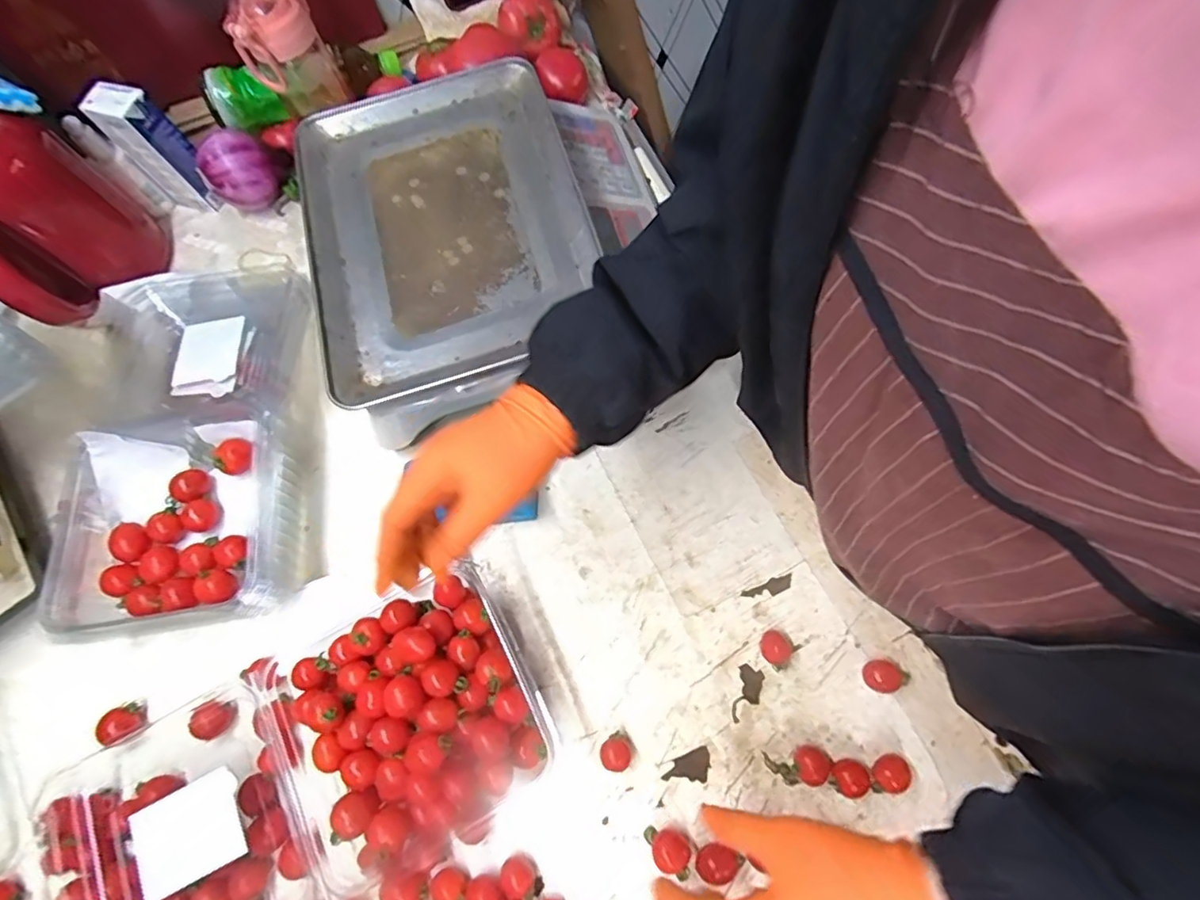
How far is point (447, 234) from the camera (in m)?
0.504
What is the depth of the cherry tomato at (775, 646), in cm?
46.4
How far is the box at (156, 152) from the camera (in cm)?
66.6
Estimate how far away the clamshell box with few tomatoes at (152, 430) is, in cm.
55.7
